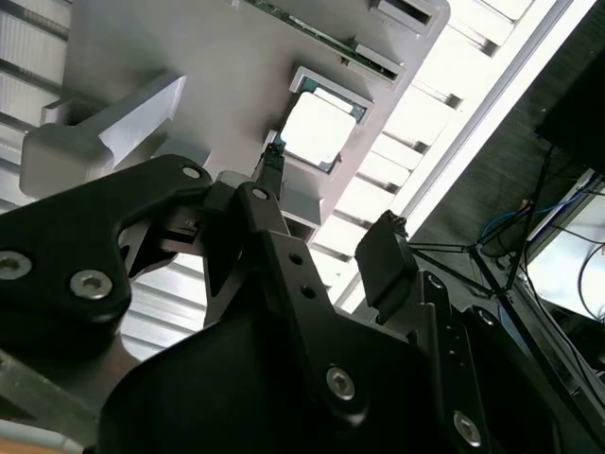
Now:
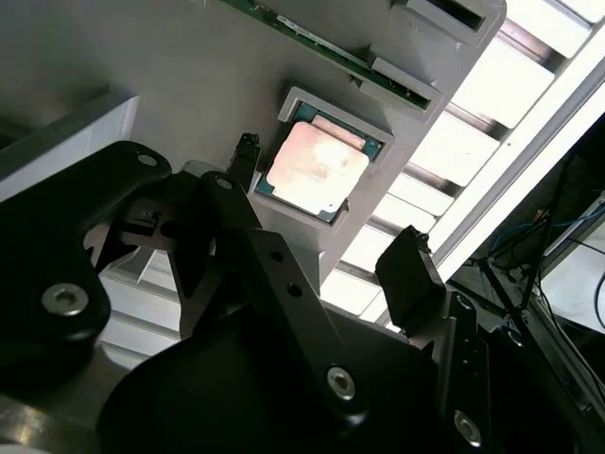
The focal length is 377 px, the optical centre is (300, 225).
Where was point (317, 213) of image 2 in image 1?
[318, 164]
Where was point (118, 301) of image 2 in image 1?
hidden
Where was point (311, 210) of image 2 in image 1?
[313, 162]
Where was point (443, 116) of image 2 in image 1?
[411, 90]
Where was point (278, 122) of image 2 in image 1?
[289, 93]
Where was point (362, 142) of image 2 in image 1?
[350, 107]
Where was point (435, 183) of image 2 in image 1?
[408, 144]
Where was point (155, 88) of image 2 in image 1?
[199, 69]
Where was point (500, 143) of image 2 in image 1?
[455, 110]
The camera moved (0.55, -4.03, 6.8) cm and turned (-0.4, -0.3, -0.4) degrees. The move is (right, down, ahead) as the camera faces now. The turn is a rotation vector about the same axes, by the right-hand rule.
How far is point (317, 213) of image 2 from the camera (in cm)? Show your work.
In image 1: (318, 164)
Lens distortion: small
Without the rotation = (318, 164) rotated by (0.4, 0.3, 0.4) degrees = (320, 161)
Shift in y = 161 - 213 = -52 px
Pixels from centre = 161 - 225 = -64 px
Depth = (focal length × move down - pixels from centre × move ahead) / shift = (377 × (-4.03) - (-64) × 6.8) / (-52) = (-1519.31 - (-435.2)) / (-52) = -1084.11 / (-52) = 20.8 cm
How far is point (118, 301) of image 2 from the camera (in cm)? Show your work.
In image 1: hidden, so can't triangulate
Estimated depth ≈ 27.5 cm
